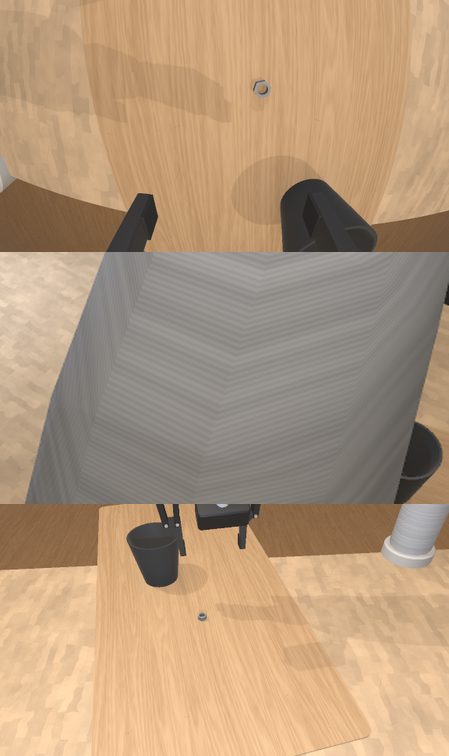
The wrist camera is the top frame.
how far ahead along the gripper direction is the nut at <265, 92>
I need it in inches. approx. 3.6 inches
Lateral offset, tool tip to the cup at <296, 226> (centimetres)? right: 5.6 centimetres
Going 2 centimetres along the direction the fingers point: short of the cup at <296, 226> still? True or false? true
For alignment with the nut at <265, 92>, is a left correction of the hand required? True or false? false
